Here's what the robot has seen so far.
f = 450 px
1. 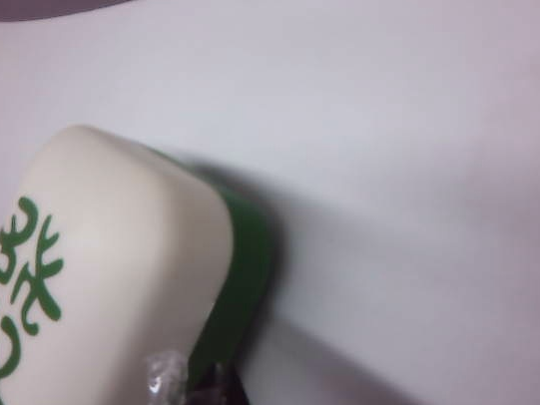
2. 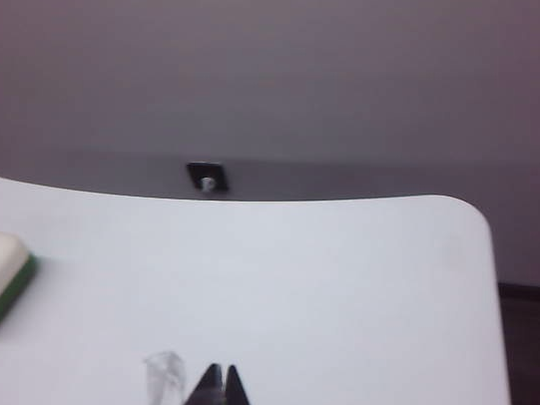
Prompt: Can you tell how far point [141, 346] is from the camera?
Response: Roughly 17.6 inches

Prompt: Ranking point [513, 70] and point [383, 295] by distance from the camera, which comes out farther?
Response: Point [513, 70]

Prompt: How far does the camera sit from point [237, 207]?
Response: Roughly 21.9 inches

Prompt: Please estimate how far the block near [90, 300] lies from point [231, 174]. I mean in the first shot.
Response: Roughly 3.8 inches

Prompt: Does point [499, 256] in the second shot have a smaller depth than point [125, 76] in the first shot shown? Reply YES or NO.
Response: NO

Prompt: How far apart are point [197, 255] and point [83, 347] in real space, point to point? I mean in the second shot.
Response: Roughly 5.8 inches

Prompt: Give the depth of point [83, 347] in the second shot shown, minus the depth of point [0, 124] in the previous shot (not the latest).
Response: 2.7 inches

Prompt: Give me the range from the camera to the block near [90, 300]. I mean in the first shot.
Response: Roughly 4.2 inches

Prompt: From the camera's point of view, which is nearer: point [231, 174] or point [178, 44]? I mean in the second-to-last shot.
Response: Point [231, 174]

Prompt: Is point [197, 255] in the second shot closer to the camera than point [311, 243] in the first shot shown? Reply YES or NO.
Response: NO

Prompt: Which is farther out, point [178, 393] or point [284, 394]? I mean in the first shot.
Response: Point [284, 394]

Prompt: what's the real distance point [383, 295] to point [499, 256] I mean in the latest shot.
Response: Roughly 30.3 inches

